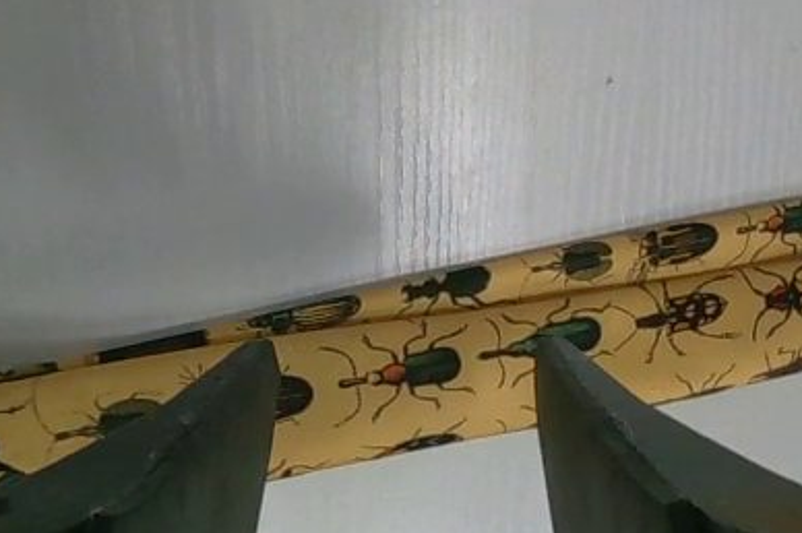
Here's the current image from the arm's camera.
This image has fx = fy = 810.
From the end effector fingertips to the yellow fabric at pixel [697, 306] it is 8.3cm.
